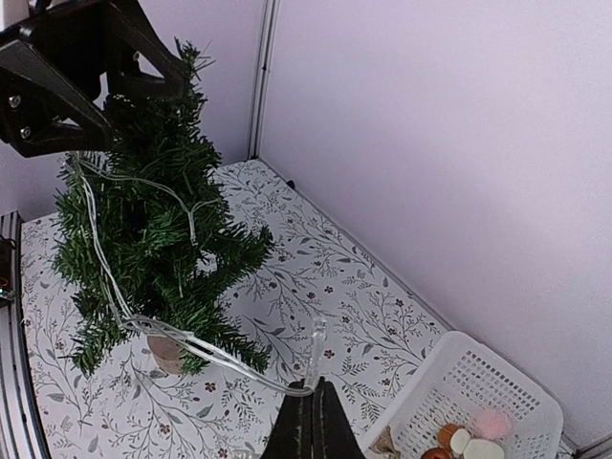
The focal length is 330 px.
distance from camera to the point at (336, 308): 594 millimetres
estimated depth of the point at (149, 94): 168 millimetres
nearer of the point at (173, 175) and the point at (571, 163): The point at (173, 175)
